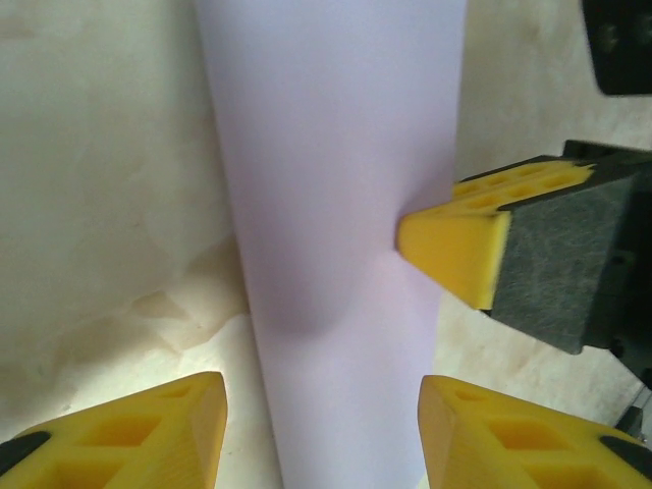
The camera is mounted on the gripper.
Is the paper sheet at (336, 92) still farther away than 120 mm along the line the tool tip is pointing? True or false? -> false
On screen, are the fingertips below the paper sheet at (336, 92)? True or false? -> True.
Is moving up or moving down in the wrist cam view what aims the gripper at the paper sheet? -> Go up to aim at the paper sheet.
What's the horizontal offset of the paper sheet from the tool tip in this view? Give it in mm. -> Approximately 4 mm right.
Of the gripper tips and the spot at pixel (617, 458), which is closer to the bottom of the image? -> The spot at pixel (617, 458) is nearer the bottom of the image than the gripper tips.
